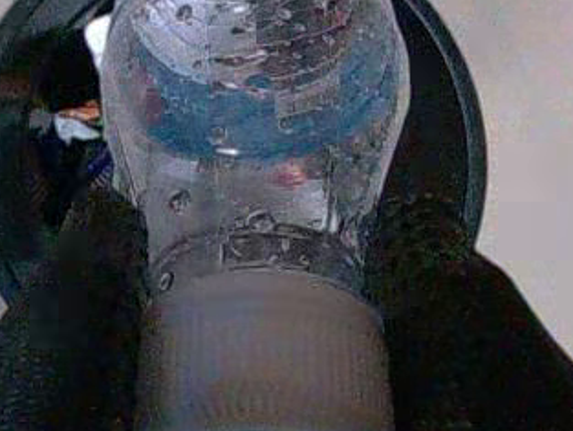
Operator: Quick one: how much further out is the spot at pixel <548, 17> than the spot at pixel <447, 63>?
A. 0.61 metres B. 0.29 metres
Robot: B
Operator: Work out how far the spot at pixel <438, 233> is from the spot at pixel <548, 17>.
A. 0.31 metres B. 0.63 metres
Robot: B
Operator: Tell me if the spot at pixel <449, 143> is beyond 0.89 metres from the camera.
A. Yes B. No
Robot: B
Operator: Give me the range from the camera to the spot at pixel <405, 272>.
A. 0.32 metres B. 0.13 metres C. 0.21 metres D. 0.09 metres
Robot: D
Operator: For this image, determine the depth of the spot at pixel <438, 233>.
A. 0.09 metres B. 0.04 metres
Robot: A
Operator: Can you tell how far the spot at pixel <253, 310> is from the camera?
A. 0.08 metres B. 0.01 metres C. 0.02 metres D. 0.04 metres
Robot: A
